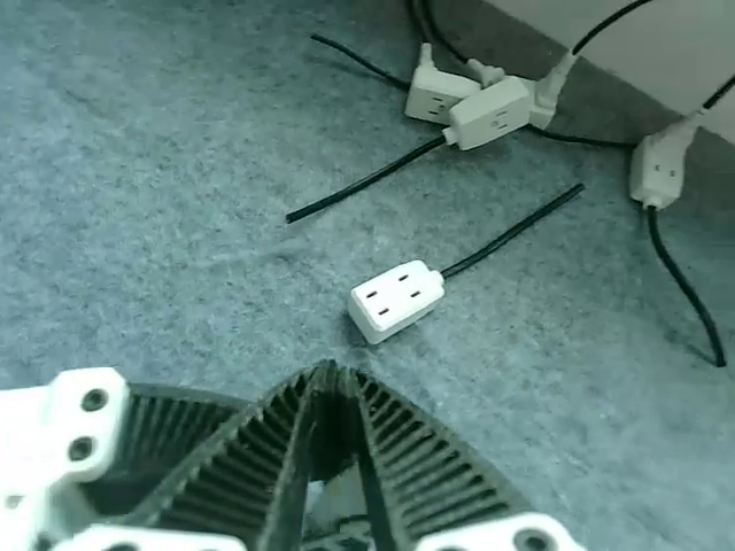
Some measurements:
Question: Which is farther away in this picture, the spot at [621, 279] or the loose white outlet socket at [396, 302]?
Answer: the spot at [621, 279]

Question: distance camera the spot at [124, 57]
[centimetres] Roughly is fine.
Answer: I'd estimate 32 centimetres.

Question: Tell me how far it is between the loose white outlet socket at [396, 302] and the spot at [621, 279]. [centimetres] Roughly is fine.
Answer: roughly 15 centimetres

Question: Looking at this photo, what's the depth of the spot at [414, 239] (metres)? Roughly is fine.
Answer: It's about 0.30 metres away.

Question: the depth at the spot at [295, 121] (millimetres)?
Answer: 316 millimetres from the camera.

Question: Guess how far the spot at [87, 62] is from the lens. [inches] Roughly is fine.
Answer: Estimated at 12 inches.

